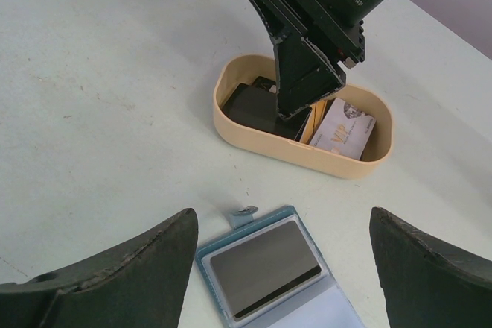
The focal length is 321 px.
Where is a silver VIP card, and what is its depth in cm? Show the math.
Location: (345, 131)
Opposite edges: (322, 120), (366, 142)
Apparent size = √((366 - 322)² + (142 - 120)²) = 49 px
Physical size ≈ 5.4 cm
Depth = focal length × physical size / apparent size = 321 × 5.4 / 49 = 35.4 cm
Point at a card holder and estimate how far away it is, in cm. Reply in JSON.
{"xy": [206, 257], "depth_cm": 27.2}
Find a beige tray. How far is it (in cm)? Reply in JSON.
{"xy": [297, 148], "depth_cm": 30.7}
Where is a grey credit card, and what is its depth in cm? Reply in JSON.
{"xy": [268, 267], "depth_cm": 27.7}
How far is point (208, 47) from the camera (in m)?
0.394
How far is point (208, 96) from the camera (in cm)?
35.9
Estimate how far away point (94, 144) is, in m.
0.303
